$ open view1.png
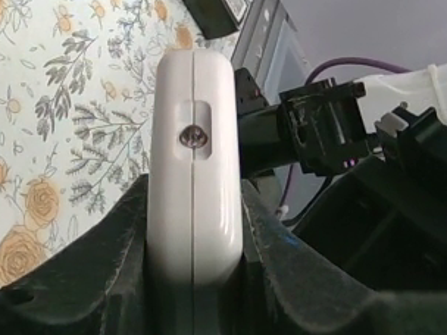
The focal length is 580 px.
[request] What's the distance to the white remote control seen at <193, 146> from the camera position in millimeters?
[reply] 104
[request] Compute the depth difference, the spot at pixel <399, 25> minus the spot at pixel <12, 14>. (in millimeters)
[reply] 403
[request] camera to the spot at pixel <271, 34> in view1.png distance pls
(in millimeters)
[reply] 751
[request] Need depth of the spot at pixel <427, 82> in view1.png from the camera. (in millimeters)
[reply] 474
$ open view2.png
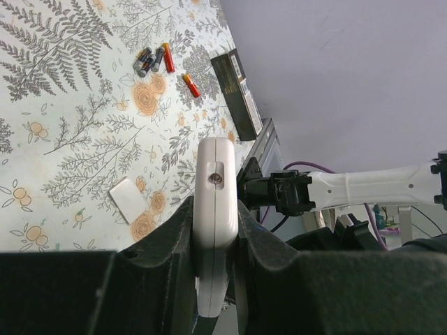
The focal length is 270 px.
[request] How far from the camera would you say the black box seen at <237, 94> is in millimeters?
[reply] 559
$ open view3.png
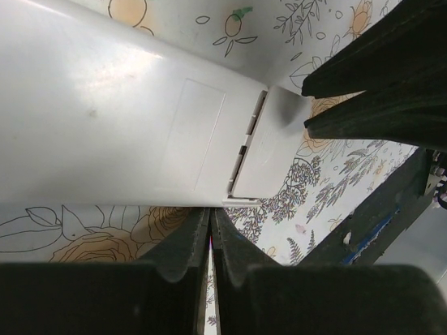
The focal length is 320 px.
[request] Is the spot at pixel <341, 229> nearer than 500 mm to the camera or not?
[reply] Yep.
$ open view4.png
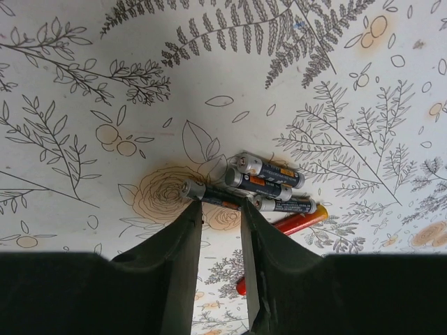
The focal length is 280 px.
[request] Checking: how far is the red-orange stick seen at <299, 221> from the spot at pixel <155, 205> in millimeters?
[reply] 96
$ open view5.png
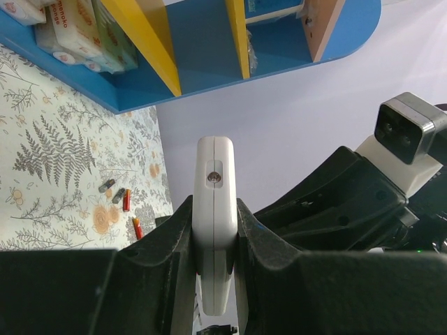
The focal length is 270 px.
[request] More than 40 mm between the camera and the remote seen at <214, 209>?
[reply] Yep.
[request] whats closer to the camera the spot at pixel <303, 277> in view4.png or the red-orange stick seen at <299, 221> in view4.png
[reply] spot at pixel <303, 277> in view4.png
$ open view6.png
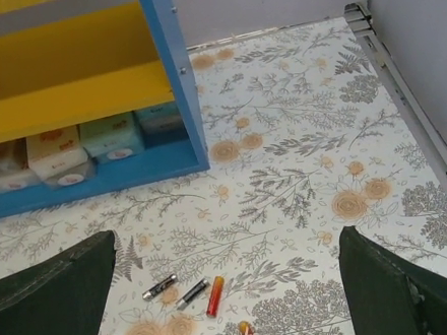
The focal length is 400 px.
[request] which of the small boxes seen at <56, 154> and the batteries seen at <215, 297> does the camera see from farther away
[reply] small boxes
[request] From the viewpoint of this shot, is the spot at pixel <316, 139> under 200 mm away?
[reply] Nope.
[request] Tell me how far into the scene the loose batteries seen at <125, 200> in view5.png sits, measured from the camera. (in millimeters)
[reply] 504
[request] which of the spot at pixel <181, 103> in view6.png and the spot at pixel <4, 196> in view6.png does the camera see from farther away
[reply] spot at pixel <4, 196> in view6.png
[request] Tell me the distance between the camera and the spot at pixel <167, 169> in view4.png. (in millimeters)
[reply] 134
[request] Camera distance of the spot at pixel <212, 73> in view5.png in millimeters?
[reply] 525
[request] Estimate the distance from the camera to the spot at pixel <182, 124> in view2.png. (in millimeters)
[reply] 438
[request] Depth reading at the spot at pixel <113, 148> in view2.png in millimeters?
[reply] 319
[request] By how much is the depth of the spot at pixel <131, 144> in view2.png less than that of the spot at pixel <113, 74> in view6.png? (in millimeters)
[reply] 120
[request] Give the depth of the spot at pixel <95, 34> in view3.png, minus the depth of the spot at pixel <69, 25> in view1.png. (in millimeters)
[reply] -346
